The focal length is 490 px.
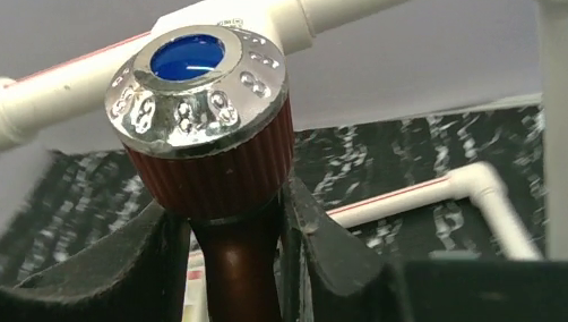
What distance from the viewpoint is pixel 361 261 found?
8.5 centimetres

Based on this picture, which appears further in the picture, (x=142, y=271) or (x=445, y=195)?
(x=445, y=195)

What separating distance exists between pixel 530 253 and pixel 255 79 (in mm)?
454

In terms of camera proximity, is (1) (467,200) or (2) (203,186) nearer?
(2) (203,186)

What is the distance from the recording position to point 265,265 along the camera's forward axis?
4.88 inches

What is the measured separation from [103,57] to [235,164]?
5.68 inches

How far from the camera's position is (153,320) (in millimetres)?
104

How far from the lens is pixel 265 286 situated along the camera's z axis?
0.407 ft

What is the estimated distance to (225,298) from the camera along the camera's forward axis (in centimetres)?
12.4

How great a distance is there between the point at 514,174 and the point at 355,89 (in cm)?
23.7

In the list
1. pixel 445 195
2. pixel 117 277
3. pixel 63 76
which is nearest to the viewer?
pixel 117 277

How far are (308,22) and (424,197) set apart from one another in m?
0.415

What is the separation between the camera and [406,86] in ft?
2.250

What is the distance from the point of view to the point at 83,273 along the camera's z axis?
76mm

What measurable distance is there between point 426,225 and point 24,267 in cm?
59.3

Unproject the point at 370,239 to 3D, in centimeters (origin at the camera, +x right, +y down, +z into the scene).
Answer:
(9.8, 8.9, 57.4)

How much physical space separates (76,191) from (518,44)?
28.34 inches

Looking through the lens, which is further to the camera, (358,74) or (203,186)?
(358,74)

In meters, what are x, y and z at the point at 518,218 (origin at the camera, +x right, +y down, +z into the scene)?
(0.247, 0.060, 0.532)

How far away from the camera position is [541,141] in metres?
0.594

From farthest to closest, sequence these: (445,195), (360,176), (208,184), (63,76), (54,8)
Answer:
(54,8), (360,176), (445,195), (63,76), (208,184)

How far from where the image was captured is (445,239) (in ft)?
1.781

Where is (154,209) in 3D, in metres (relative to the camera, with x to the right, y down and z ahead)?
(-0.030, 0.011, 0.113)
